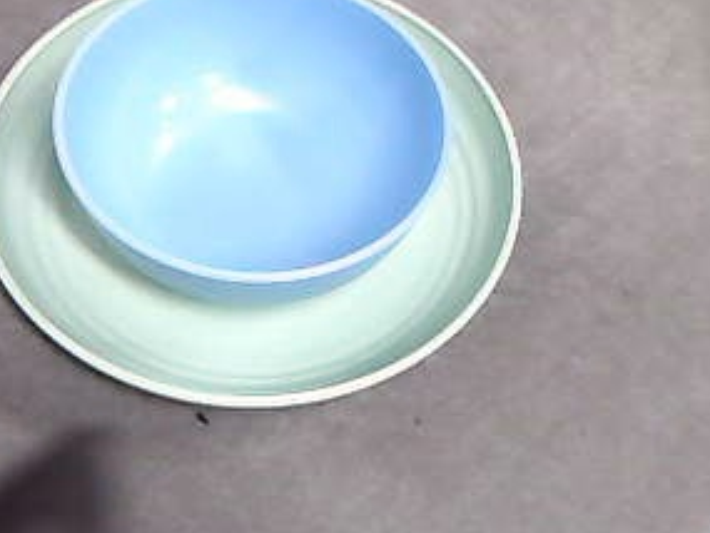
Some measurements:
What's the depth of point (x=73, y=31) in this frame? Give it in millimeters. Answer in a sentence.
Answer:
The camera is separated from point (x=73, y=31) by 463 millimeters.
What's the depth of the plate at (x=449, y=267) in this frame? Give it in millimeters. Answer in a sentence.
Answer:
The camera is separated from the plate at (x=449, y=267) by 425 millimeters.
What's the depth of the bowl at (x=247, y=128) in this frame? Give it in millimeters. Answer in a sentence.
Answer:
The camera is separated from the bowl at (x=247, y=128) by 454 millimeters.
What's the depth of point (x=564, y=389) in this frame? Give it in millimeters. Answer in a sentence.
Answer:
The camera is separated from point (x=564, y=389) by 415 millimeters.
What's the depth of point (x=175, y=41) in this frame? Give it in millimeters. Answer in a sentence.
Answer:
The camera is separated from point (x=175, y=41) by 441 millimeters.
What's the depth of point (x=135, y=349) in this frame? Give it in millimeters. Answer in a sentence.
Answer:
The camera is separated from point (x=135, y=349) by 400 millimeters.
